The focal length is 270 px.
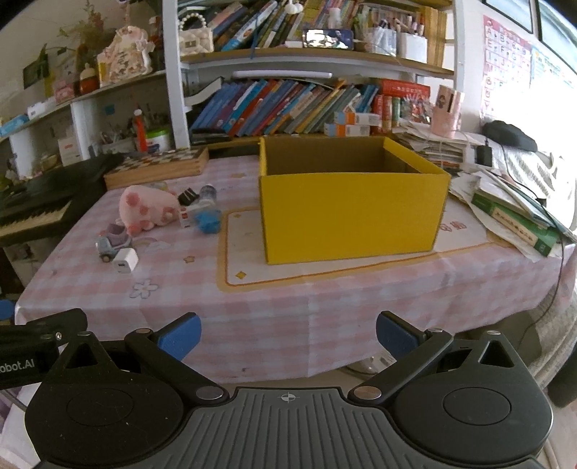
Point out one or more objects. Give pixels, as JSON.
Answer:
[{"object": "alphabet poster", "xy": [505, 61]}]

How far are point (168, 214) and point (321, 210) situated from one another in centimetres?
27.2

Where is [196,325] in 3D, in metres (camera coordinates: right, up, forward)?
(-0.044, -0.036, 0.119)

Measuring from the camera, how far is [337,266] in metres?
0.338

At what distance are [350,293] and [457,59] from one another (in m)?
0.948

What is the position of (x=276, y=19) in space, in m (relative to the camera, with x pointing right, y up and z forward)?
(-0.042, 0.723, 0.618)

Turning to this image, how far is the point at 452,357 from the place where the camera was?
71mm

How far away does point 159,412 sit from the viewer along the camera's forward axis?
44 millimetres

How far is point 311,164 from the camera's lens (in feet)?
1.581

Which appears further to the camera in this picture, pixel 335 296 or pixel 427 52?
pixel 427 52

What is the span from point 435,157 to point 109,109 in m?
1.234

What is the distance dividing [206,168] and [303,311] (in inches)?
21.19

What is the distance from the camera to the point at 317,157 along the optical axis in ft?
1.554

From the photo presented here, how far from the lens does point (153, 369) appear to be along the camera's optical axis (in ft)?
0.203

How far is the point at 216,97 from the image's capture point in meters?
0.741

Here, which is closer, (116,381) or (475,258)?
(116,381)

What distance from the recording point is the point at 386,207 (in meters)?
0.309

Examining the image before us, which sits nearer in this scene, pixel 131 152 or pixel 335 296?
pixel 335 296
